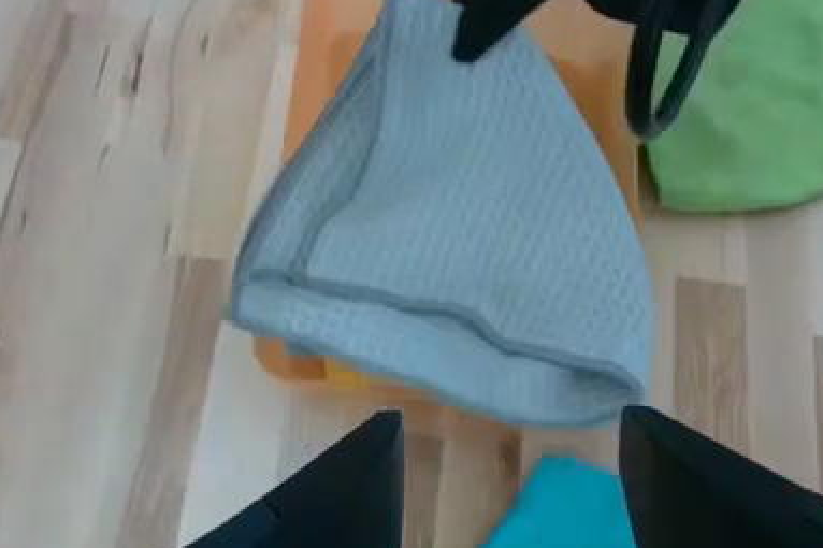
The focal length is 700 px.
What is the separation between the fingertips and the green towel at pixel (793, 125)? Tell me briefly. 0.431 meters from the fingertips.
